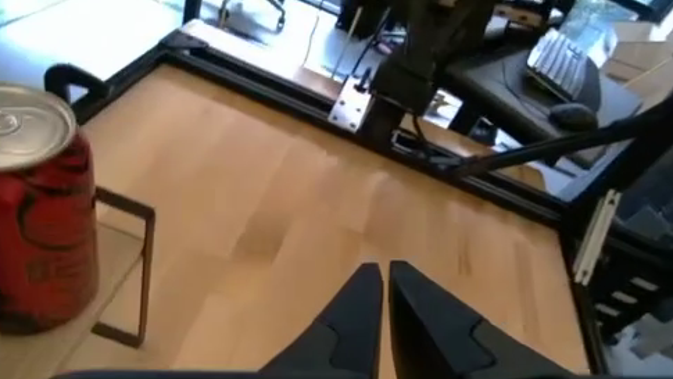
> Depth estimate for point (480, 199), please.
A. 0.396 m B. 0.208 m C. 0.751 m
C
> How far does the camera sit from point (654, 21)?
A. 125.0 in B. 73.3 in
A
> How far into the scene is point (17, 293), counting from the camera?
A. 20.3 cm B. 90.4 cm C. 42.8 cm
A
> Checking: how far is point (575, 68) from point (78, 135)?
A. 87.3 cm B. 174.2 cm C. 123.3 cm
C
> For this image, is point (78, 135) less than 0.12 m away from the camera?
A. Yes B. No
B
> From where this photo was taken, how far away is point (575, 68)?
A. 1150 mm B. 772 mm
A
